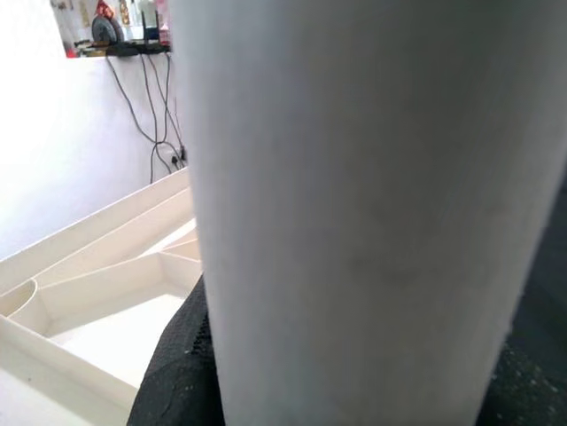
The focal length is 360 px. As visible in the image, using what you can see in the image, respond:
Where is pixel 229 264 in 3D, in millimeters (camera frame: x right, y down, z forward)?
(-9, 8, 57)

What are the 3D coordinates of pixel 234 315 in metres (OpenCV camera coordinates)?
(-0.009, 0.017, 0.060)

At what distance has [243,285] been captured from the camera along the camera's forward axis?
2.25 inches

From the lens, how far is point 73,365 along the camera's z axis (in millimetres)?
238

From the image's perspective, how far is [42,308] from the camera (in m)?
0.288

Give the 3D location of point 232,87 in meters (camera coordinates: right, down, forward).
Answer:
(-0.007, -0.017, 0.047)

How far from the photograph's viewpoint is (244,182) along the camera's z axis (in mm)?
51

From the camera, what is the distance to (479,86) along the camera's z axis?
0.145 feet

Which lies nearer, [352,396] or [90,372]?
[352,396]

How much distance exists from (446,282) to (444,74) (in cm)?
2.9

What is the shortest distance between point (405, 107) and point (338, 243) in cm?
2.0

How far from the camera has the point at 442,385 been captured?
0.197 ft

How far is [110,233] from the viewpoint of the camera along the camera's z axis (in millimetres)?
364

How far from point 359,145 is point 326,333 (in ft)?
0.096

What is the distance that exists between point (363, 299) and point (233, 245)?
21 millimetres

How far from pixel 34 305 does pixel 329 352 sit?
309 mm

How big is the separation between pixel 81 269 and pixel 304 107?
13.71 inches

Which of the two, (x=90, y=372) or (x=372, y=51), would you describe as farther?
(x=90, y=372)

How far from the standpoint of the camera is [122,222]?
1.305ft

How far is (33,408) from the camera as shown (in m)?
0.223

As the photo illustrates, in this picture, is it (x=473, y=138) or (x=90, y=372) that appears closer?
(x=473, y=138)
